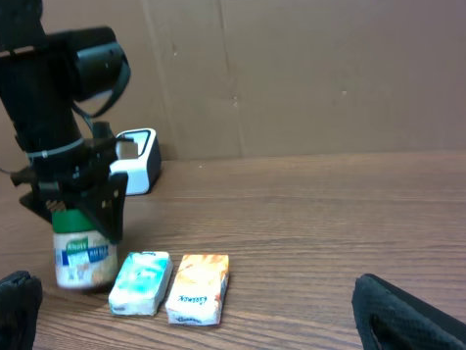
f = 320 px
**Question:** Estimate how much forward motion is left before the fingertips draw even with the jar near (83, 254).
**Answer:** 0.194 m

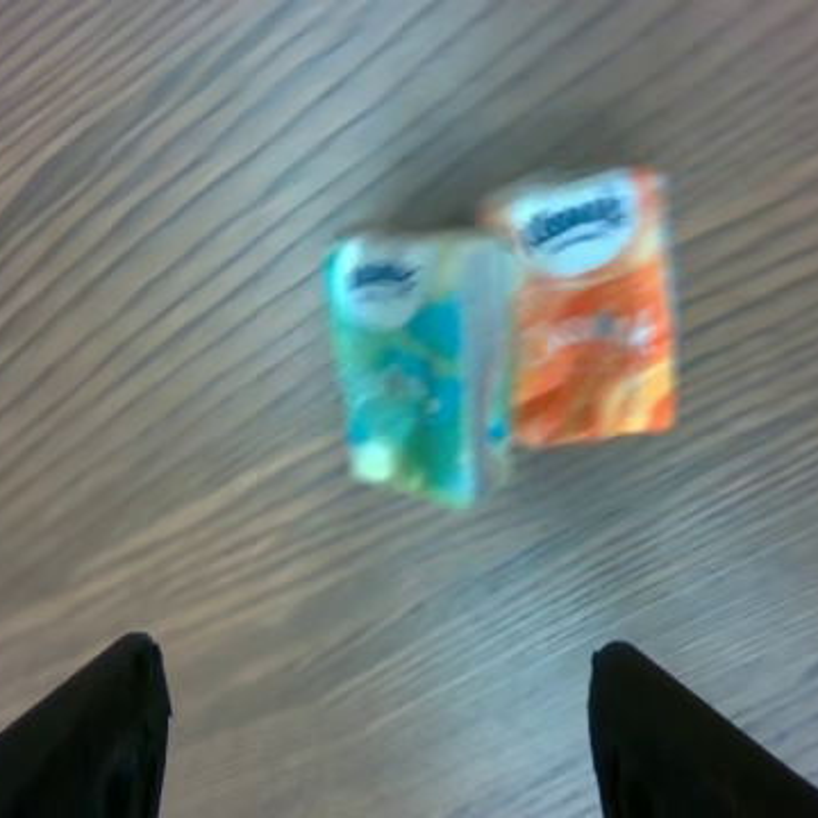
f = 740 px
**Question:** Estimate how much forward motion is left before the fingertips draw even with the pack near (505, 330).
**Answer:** 0.119 m

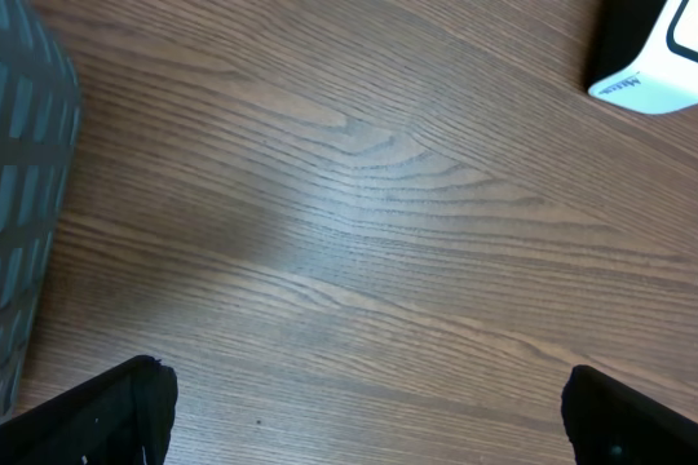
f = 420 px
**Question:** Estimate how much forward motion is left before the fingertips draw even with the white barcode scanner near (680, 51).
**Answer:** 0.260 m

